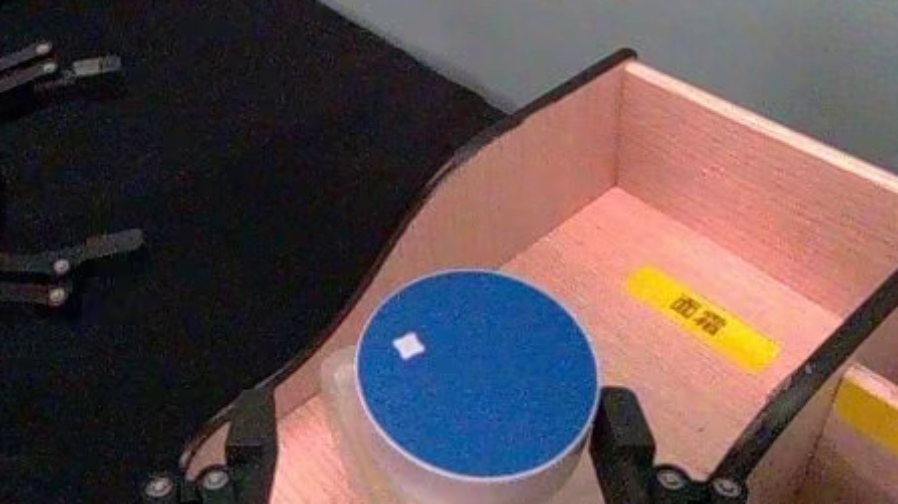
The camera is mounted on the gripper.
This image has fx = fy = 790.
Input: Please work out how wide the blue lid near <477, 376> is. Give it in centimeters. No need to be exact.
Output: 5 cm
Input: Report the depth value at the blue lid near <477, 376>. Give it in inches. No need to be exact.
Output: 6 in
